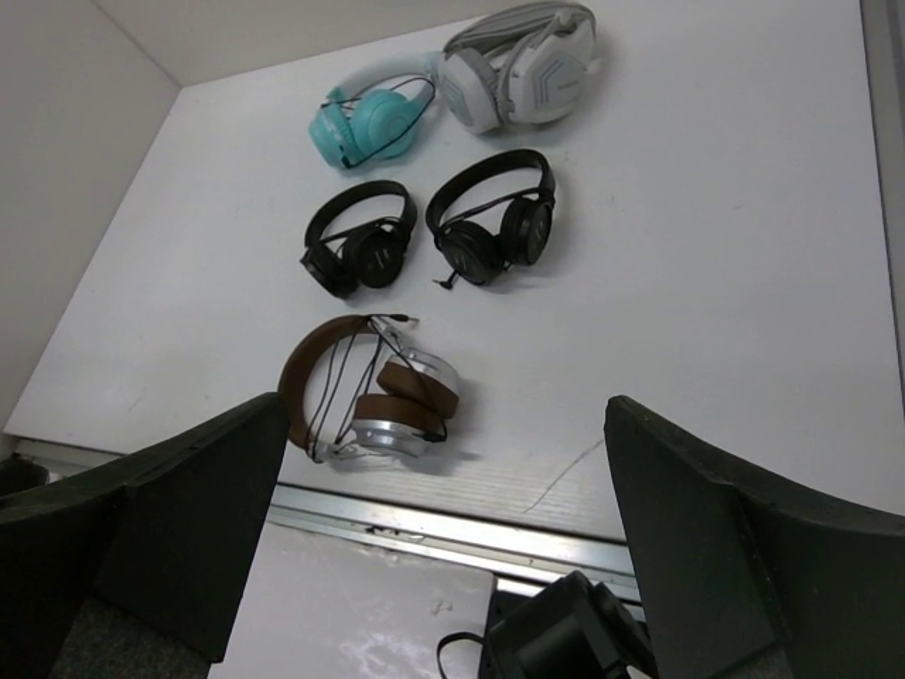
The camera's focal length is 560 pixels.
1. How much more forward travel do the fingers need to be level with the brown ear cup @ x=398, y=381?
Approx. 8 inches.
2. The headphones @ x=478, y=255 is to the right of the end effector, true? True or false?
True.
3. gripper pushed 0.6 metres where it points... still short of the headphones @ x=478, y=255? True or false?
False.
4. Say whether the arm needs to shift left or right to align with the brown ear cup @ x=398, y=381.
Left.
